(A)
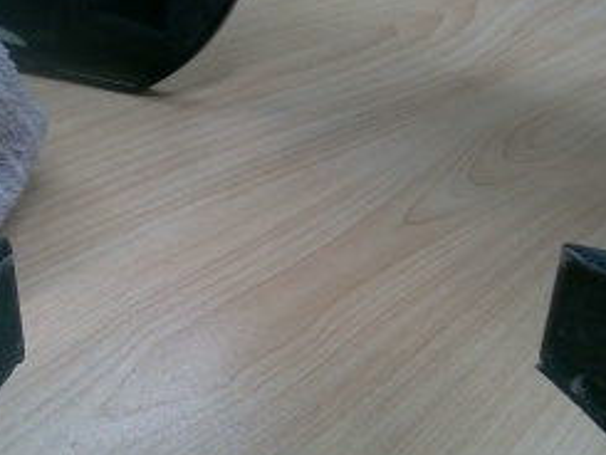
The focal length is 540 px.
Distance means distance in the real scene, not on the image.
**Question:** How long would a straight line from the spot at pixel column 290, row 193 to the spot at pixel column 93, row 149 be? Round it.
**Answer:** Straight line: 0.08 metres.

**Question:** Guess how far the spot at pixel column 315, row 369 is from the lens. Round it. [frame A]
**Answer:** 0.15 metres, roughly.

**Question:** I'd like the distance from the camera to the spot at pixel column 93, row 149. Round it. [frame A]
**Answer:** Roughly 0.21 metres.

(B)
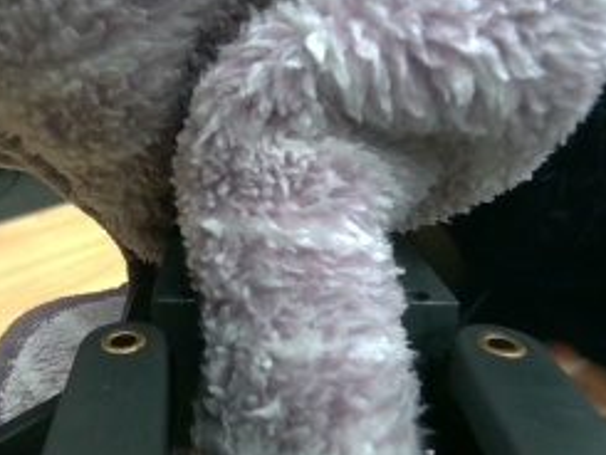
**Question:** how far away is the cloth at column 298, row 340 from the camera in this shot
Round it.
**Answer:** Depth: 0.07 metres.

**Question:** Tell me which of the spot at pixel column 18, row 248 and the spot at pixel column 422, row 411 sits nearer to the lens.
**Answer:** The spot at pixel column 422, row 411 is closer.

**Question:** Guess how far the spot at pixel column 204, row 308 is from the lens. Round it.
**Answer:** Depth: 0.07 metres.

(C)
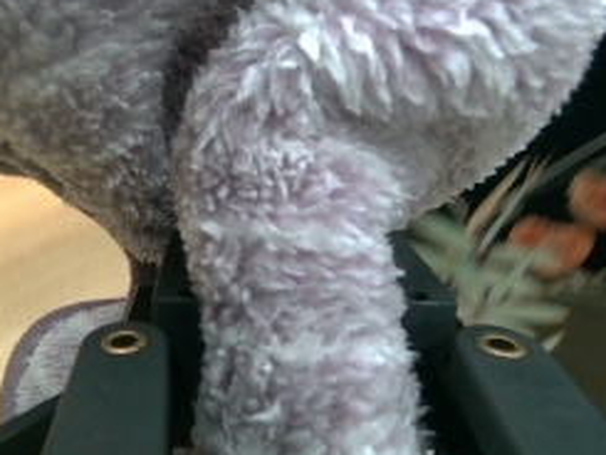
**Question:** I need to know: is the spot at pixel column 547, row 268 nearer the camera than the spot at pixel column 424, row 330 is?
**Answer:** no

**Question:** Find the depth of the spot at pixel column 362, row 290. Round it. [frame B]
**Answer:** Its depth is about 0.07 metres.

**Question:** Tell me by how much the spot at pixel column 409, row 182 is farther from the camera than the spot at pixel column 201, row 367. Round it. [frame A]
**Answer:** Around 0.08 metres, I think.

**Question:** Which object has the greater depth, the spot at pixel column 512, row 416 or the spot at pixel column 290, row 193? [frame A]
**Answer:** The spot at pixel column 290, row 193 is further away.

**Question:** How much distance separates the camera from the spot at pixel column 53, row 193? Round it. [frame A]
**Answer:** Its depth is about 0.18 metres.

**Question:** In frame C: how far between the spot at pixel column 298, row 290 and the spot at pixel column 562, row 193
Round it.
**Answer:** Estimated: 0.09 metres.

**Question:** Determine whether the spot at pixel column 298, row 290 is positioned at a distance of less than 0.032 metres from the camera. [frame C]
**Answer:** no

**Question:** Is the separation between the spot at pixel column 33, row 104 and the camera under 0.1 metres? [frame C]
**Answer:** yes

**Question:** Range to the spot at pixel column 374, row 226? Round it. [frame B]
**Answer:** That's 0.07 metres.

